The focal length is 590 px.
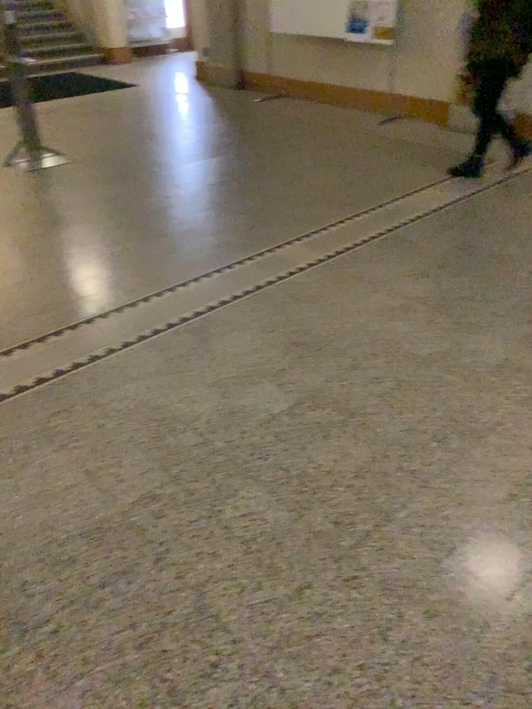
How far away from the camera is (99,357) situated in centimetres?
263

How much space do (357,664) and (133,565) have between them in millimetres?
677

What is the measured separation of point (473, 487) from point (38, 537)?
4.56 ft

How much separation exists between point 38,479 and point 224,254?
1.91 meters

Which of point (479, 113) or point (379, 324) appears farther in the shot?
point (479, 113)

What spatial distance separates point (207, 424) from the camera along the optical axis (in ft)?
7.31

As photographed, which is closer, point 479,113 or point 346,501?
point 346,501

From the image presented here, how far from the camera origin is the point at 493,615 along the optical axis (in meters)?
1.54

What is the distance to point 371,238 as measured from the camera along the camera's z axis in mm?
3705

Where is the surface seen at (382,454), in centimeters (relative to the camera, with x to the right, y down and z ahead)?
(41, 38, 207)

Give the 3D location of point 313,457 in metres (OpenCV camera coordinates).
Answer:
(0.17, 0.39, 2.06)

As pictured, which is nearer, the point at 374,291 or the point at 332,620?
the point at 332,620

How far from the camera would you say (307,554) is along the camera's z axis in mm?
1721

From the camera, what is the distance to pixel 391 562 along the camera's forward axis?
66.5 inches

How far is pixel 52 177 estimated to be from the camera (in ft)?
15.9

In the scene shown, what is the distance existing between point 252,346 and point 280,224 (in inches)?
59.1

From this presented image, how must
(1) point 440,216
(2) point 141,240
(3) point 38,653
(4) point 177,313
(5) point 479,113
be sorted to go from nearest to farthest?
(3) point 38,653 < (4) point 177,313 < (2) point 141,240 < (1) point 440,216 < (5) point 479,113

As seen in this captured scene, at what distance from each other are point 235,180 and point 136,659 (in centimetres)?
388

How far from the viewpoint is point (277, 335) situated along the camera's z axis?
2754 mm

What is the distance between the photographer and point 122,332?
281cm

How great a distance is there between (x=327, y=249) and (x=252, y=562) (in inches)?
89.4

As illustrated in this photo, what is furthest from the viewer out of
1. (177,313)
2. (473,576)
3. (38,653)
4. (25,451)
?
(177,313)

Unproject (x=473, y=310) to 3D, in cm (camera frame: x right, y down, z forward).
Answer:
(104, -18, 291)
